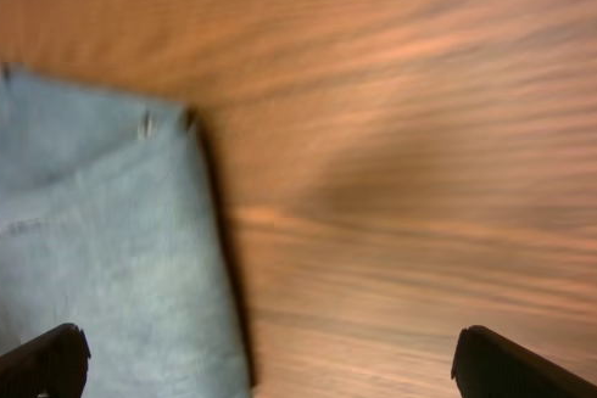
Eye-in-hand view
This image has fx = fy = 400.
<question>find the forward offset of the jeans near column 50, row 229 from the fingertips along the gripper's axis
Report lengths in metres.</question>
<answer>0.224m</answer>
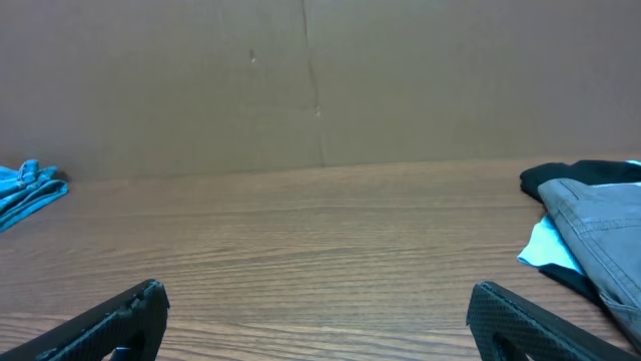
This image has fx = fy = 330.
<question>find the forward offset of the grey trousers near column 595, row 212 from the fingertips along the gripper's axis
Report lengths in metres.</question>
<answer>0.222m</answer>
